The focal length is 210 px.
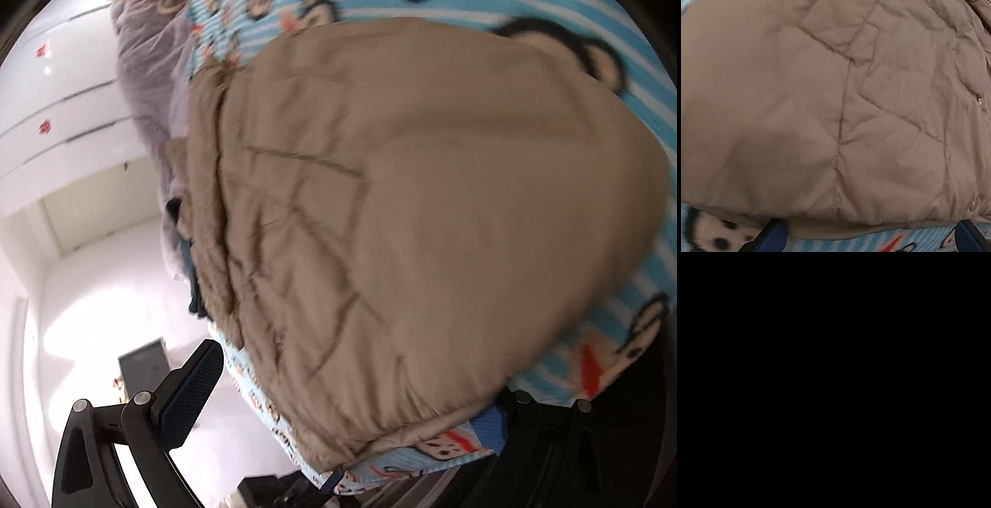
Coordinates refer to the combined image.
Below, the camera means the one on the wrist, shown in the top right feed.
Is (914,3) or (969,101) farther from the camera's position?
(969,101)

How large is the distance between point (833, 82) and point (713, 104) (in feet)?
0.21

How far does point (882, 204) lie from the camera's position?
11.5 centimetres

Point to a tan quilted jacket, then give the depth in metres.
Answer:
(818, 93), 0.108 metres

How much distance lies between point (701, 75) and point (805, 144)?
6.1cm

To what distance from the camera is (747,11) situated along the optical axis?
92 millimetres

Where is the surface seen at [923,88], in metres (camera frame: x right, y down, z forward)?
(0.067, -0.031, 0.150)

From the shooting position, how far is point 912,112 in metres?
0.14

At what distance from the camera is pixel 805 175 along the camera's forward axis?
0.319 ft

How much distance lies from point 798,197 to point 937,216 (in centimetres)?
12.0

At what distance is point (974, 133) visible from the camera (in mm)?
180

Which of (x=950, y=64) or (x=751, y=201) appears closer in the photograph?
(x=751, y=201)

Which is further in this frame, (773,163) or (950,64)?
(950,64)

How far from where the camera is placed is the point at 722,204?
7.9cm

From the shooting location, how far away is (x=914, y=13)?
154mm

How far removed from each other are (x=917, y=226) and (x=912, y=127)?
0.09 meters

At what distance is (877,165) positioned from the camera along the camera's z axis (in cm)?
11.8

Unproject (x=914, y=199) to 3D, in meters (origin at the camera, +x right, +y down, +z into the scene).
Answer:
(0.054, 0.050, 0.128)
